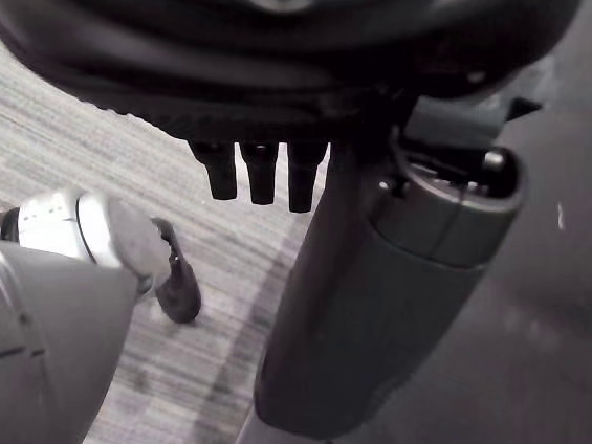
the point at x=249, y=217 depth (from camera): 0.626 m
estimated depth of the point at x=568, y=429: 0.112 m
the point at x=342, y=359 camera distance: 0.069 m
the point at x=175, y=232 rearward offset from the point at x=310, y=171: 0.442 m
distance from the point at x=9, y=364 to the point at x=175, y=232: 0.505 m
est. distance the point at x=310, y=171 to the point at x=249, y=217: 0.499 m
